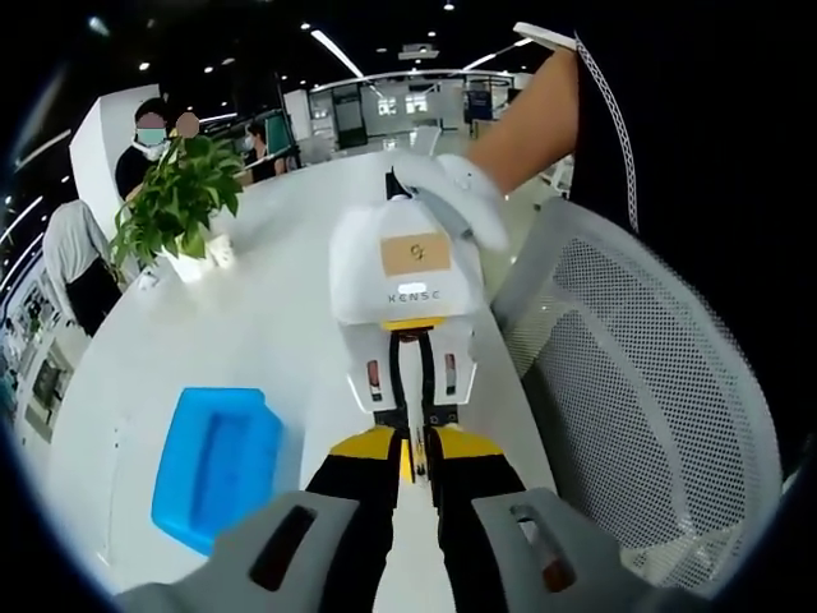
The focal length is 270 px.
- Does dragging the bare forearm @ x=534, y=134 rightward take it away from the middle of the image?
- Yes.
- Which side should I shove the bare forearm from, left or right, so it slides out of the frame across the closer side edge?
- Left.
